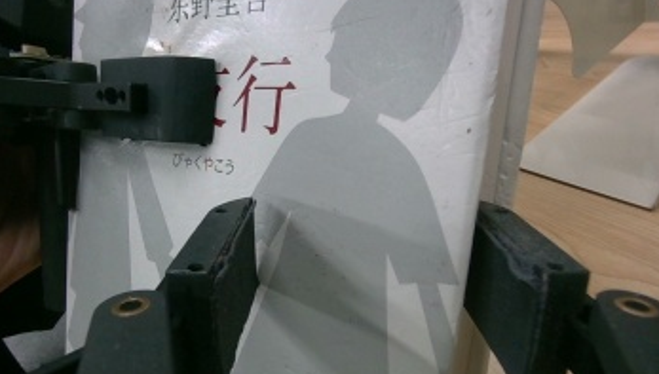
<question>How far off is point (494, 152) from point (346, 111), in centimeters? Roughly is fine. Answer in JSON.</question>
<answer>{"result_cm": 3}</answer>
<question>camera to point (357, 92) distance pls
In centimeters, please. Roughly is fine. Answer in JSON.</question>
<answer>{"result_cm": 9}</answer>
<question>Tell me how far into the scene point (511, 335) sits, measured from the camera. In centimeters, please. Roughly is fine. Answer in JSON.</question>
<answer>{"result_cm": 7}</answer>
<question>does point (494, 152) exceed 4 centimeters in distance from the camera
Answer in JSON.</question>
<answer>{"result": true}</answer>
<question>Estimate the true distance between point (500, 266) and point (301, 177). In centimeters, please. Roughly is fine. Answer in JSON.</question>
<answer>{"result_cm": 5}</answer>
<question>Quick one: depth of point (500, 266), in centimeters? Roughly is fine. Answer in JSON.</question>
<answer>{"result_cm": 8}</answer>
